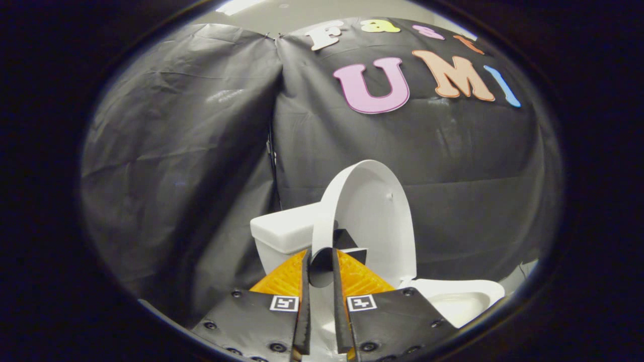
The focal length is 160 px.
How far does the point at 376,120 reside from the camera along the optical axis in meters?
0.565

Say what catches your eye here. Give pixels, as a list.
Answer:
- white toilet lid [374, 210]
- white tank [282, 231]

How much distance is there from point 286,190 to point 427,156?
0.627 meters

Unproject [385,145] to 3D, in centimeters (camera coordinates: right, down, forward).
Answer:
(22.2, -18.0, 56.9)

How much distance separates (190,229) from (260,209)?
30.6 centimetres

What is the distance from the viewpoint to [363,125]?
0.590m

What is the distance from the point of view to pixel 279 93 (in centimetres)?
69.5

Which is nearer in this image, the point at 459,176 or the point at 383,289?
the point at 383,289

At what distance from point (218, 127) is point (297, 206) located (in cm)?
51.6

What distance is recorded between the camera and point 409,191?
1.810 feet

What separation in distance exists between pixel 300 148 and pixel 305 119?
157 mm

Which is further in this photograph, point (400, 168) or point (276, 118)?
point (276, 118)

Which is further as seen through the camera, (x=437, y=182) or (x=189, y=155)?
(x=437, y=182)

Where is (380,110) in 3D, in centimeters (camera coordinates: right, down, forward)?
(21.0, -34.3, 54.7)

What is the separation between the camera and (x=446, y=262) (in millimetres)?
493

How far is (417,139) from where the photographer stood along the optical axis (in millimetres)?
512

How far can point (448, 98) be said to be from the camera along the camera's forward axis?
1.307 ft

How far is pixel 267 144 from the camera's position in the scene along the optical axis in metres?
0.701
